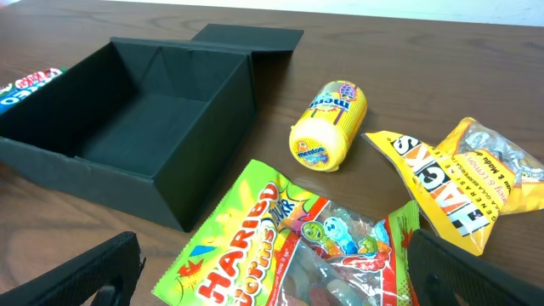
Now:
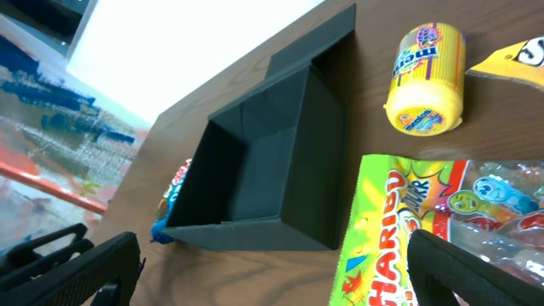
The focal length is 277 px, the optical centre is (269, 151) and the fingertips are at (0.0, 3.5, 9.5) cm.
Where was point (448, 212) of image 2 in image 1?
[299, 235]
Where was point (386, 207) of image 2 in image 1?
[252, 212]
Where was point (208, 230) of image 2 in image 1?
[50, 159]
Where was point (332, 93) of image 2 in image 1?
[253, 92]
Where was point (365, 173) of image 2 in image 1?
[247, 175]
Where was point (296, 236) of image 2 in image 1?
[158, 205]
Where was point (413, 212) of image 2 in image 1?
[274, 225]
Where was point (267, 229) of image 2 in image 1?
[131, 186]
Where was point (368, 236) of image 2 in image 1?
[224, 231]
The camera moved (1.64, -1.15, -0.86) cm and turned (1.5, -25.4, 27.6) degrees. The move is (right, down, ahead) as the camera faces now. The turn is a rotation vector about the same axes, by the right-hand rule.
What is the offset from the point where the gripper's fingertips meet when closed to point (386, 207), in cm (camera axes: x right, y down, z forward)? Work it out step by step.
Match in image 1: (252, 212)
Lens distortion: small
Corrected for the turn = (252, 212) rotated by (-1.5, 25.4, -27.6) degrees = (412, 195)
Parallax in x = 412 - 386 = 26 px
Pixels from centre = 412 - 269 = 143 px
Depth = (focal length * move right - pixels from centre * move ahead) / parallax = (277 * 1.64 - 143 * (-0.86)) / 26 = (454.28 - (-122.98)) / 26 = 577.26 / 26 = 22.2 cm
Right of the camera = (x - centre x) * depth / focal length = (386 - 269) * 22.2 / 277 = 9.4 cm
Down from the camera = (y - centre y) * depth / focal length = (207 - 151) * 22.2 / 277 = 4.5 cm
Offset = (right, down, depth) - fingertips = (9.4, 4.5, 22.2) - (0.0, 3.5, 9.5) = (9.4, 1.0, 12.7) cm
Between the fingers? no
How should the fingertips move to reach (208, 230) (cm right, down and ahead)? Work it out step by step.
Match in image 1: (50, 159)
Lens distortion: small, but the point shifts too little to triangulate reliably
Depth: about 28.3 cm
Right of the camera = (x - centre x) * depth / focal length = (208 - 269) * 28.3 / 277 = -6.2 cm
Down from the camera = (y - centre y) * depth / focal length = (230 - 151) * 28.3 / 277 = 8.1 cm
Offset = (right, down, depth) - fingertips = (-6.2, 8.1, 28.3) - (0.0, 3.5, 9.5) = (-6.2, 4.6, 18.8) cm
Between the fingers? no
